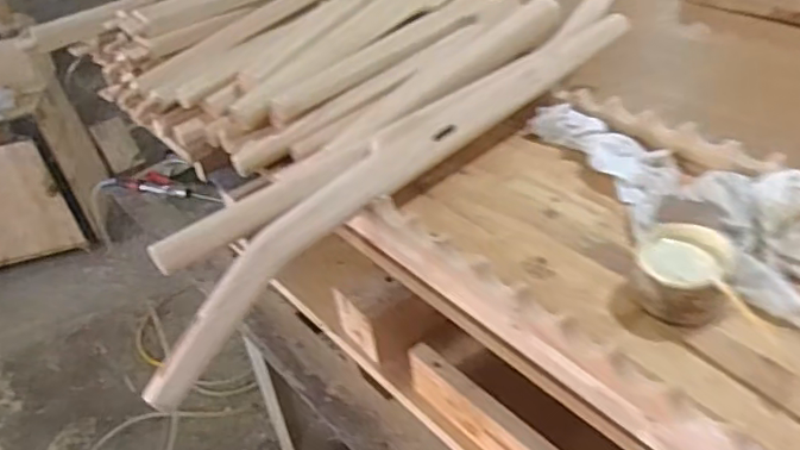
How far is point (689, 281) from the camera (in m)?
0.584
